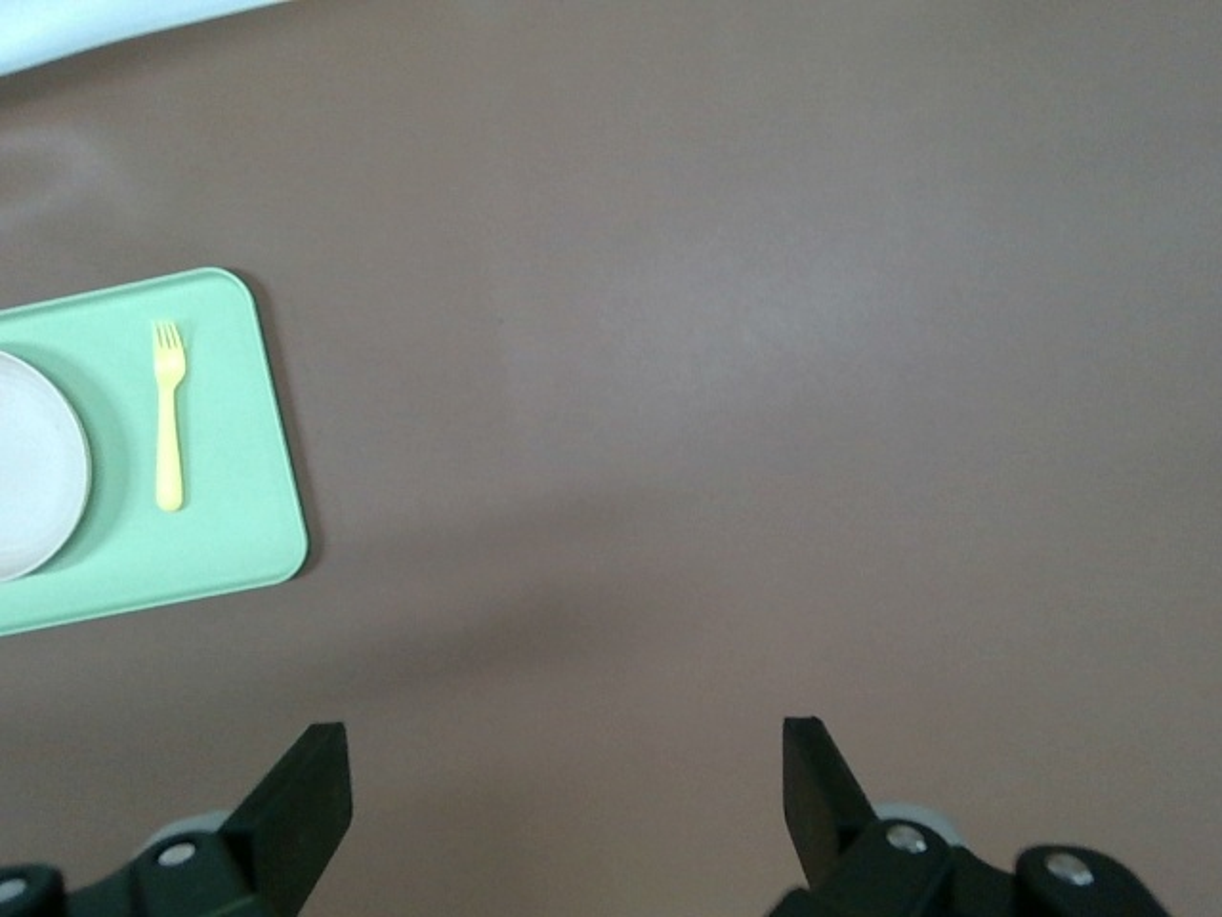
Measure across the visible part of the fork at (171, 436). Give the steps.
True span ≈ 15.8 cm
Edges: (169, 321), (173, 510)
Span in pixels = √((173 - 169)² + (510 - 321)²) = 189 px
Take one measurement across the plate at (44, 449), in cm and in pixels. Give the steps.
True span ≈ 15.4 cm
Edges: (44, 377), (44, 562)
Span in pixels = 562 - 377 = 185 px
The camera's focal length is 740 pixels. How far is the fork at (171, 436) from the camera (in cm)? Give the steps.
Depth = focal length · true span / span in pixels = 740 · 15.8 / 189 = 61.9 cm
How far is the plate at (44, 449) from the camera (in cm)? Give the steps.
Depth = focal length · true span / span in pixels = 740 · 15.4 / 185 = 61.6 cm
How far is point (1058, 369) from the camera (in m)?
0.588
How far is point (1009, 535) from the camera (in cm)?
60.1
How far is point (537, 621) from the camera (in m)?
0.622
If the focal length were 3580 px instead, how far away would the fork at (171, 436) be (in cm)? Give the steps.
Depth = focal length · true span / span in pixels = 3580 · 15.8 / 189 = 299.3 cm
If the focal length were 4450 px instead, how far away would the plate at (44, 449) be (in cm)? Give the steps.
Depth = focal length · true span / span in pixels = 4450 · 15.4 / 185 = 370.4 cm
